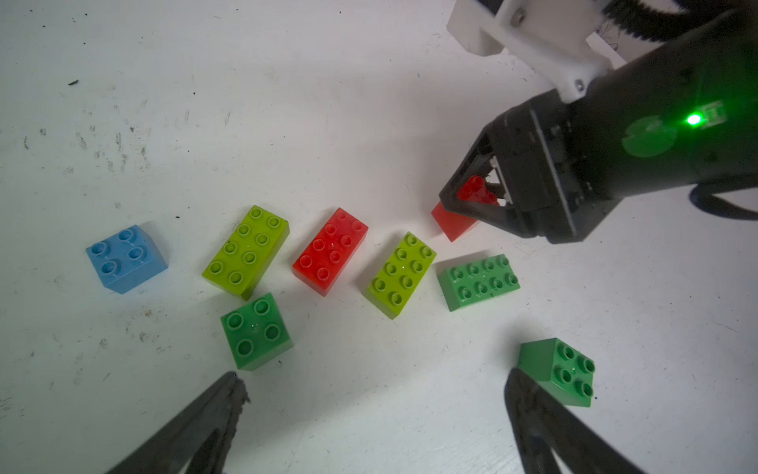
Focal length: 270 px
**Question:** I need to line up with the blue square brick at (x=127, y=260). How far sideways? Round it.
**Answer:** left by 17 cm

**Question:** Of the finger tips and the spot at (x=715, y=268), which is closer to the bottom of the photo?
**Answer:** the finger tips

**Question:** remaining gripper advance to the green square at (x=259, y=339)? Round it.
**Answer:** 5 cm

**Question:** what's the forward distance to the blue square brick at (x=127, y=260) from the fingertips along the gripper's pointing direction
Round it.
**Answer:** 9 cm

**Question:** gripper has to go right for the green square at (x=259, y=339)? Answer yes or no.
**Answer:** no

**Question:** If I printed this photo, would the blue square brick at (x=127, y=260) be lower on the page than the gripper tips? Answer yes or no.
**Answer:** no

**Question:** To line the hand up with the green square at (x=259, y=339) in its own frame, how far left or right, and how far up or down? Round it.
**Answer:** left by 7 cm; down by 4 cm

